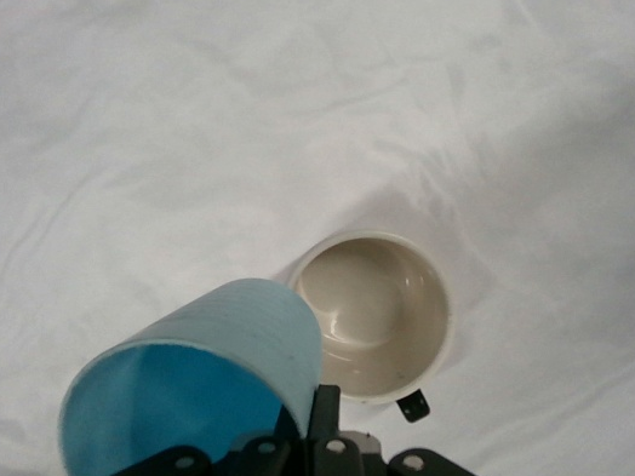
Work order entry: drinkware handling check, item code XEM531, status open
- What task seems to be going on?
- pouring or placing one cup into another
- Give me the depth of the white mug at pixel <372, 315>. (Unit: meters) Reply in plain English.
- I'd estimate 0.326 m.
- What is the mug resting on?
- a white cloth
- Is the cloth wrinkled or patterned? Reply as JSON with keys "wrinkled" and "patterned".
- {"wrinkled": true, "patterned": false}
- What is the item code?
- XEM531
